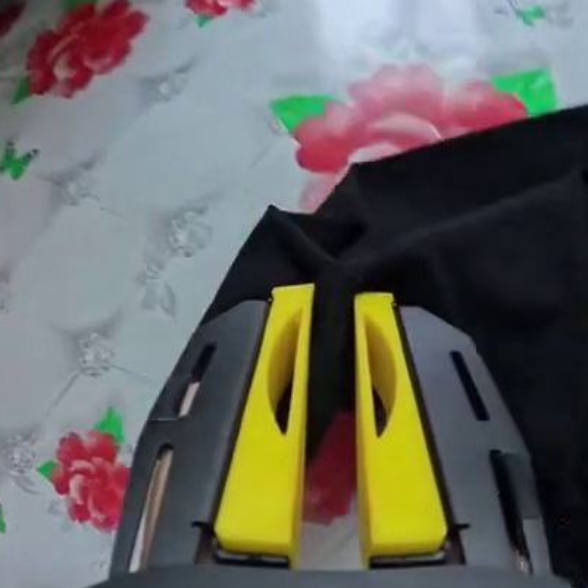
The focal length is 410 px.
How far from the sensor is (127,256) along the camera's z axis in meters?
0.311

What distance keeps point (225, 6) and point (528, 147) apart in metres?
0.308

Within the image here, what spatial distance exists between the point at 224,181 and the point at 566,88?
30.9 centimetres

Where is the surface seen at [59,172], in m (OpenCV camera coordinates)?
(-0.212, -0.107, 0.334)

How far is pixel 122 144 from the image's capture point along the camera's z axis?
0.329 metres

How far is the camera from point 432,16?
31.8 centimetres

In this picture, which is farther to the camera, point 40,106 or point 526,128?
point 40,106

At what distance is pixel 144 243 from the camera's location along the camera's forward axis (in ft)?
1.019

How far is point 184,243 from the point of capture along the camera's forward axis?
30.7cm

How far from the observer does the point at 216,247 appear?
0.992 feet

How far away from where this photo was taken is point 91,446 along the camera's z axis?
0.290 m

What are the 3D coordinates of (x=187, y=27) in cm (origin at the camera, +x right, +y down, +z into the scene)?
(-10.8, -25.3, 34.6)

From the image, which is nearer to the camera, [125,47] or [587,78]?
[587,78]

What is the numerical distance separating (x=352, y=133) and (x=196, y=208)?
0.133 m

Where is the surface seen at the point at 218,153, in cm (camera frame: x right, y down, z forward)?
(-6.1, -11.0, 31.6)

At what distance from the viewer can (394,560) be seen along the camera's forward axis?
60 mm

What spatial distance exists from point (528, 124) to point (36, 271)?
1.412ft

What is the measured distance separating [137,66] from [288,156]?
0.184 metres

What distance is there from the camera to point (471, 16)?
1.030 feet

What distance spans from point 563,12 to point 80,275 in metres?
0.520

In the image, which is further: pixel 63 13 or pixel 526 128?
pixel 63 13
